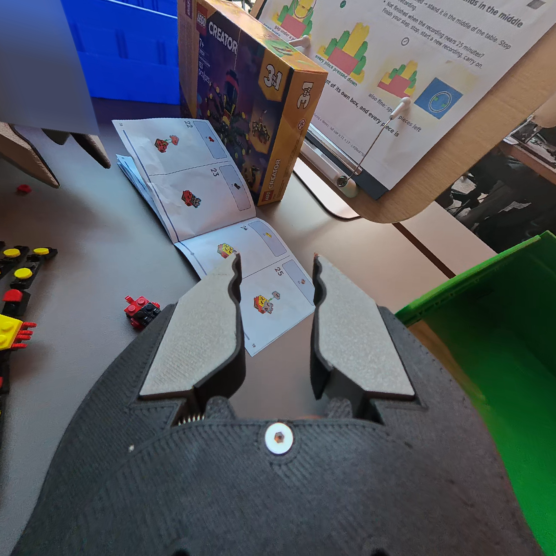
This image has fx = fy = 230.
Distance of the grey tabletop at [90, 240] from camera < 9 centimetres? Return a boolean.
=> False
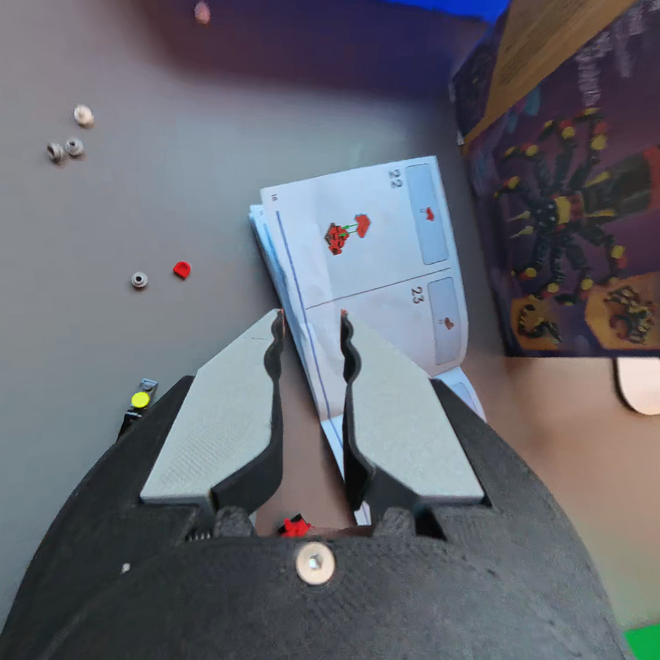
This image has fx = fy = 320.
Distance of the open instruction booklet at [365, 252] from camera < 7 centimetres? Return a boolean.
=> False
